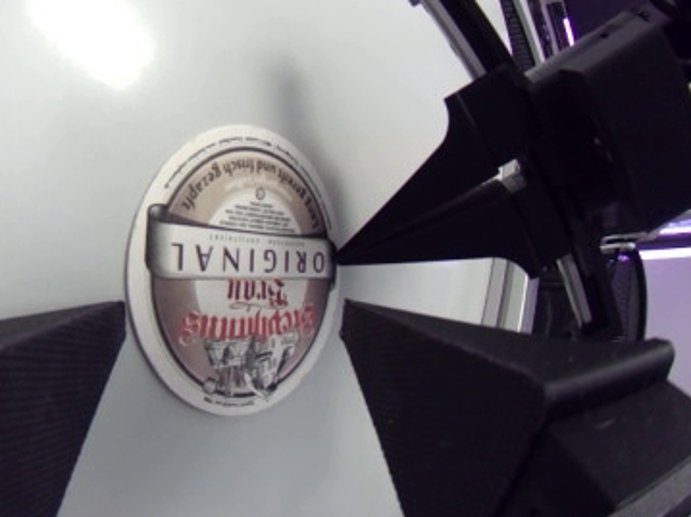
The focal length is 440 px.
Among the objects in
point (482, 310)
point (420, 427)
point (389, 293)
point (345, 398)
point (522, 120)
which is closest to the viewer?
point (420, 427)

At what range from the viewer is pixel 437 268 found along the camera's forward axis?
284mm

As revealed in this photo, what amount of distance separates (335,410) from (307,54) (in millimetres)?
155

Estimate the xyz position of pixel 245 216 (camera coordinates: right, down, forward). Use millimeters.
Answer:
(-33, -14, 140)

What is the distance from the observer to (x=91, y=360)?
86 mm

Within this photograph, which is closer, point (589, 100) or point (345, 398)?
point (589, 100)

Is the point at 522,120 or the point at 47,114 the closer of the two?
the point at 47,114

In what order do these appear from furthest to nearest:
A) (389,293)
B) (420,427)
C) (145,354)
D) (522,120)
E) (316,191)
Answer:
(389,293), (316,191), (522,120), (145,354), (420,427)

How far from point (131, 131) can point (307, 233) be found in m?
0.080

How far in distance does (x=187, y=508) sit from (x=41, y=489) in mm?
73

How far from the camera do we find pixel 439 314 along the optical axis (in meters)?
0.289

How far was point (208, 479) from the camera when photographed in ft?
0.436

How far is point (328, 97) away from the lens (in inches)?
7.04

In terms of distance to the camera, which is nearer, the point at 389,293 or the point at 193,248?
the point at 193,248

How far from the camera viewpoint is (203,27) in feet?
0.398

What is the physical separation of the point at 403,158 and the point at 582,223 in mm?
121

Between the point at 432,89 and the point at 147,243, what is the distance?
23.8 cm

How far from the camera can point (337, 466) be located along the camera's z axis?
19.8 cm

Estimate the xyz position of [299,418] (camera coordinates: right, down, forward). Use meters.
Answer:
(-0.016, 0.065, 0.170)

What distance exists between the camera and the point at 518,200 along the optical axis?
143 mm

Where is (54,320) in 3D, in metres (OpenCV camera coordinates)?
(-0.058, 0.015, 0.075)

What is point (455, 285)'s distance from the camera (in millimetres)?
313

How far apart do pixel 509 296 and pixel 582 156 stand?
291 millimetres
